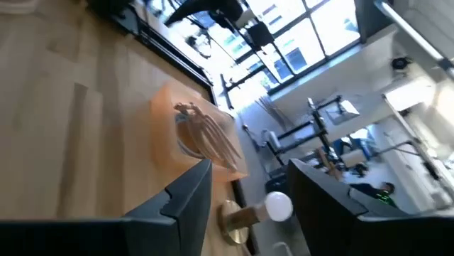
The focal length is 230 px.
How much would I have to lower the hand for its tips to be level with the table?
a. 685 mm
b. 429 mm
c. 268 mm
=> c
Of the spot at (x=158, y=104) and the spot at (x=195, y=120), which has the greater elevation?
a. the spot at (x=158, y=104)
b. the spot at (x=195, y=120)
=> b
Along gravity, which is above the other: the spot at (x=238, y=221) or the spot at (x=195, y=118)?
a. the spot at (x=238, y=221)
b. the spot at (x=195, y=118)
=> b
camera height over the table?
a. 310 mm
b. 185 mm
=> a
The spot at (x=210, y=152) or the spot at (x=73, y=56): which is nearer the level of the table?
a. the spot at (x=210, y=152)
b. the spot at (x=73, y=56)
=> b
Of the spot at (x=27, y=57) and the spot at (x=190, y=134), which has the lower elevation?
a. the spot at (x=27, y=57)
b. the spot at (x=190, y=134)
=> a
